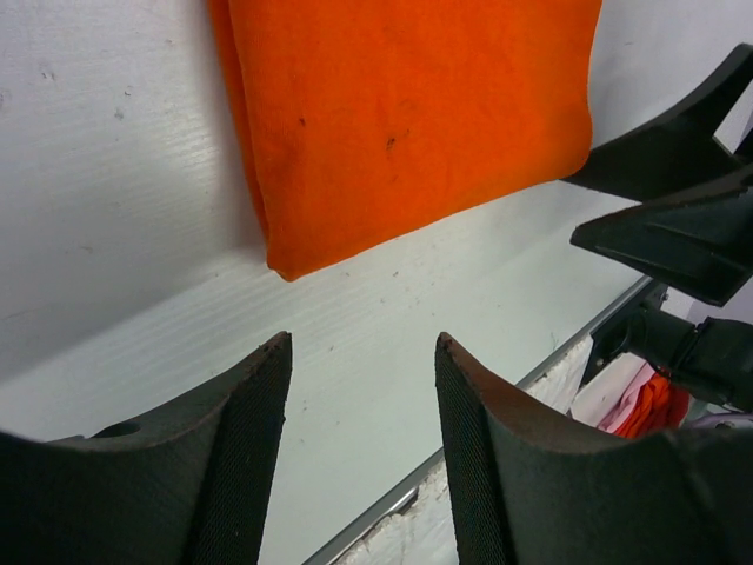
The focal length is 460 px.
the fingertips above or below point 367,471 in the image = above
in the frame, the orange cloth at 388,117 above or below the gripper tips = above
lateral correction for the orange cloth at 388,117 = right
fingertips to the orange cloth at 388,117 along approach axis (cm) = 7.9
